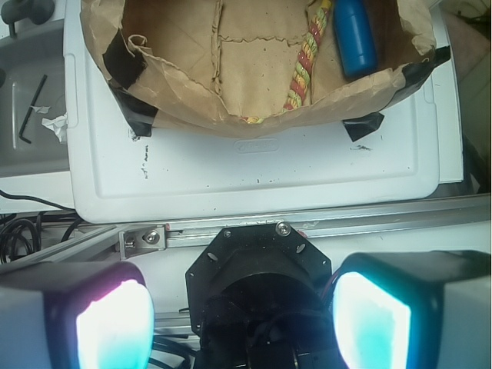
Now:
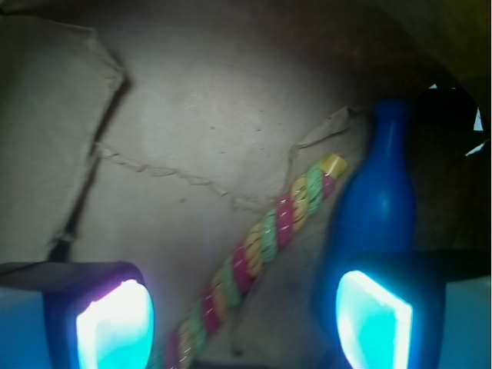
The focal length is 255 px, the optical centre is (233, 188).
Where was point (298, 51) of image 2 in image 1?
out of view
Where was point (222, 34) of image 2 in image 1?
out of view
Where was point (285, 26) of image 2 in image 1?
out of view
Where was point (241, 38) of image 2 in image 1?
out of view
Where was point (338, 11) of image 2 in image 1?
out of view
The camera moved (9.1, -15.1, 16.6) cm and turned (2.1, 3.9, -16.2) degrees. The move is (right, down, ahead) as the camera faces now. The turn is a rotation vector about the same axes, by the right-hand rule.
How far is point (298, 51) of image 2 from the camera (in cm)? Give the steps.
Match in image 1: out of view, so can't triangulate
Depth ≈ 13.8 cm
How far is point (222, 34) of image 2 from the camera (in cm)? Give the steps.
Match in image 1: out of view, so can't triangulate
Depth ≈ 14.1 cm
